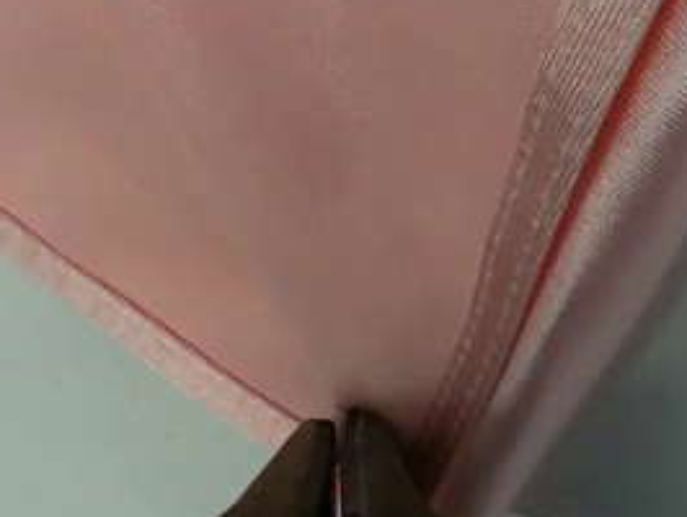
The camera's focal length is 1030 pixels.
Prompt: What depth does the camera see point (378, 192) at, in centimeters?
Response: I'd estimate 13 cm.

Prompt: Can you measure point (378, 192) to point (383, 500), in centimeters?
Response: roughly 4 cm

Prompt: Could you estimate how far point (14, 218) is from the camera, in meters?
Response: I'd estimate 0.17 m.

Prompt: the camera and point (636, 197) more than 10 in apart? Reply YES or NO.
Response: NO

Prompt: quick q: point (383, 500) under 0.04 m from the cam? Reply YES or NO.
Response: NO

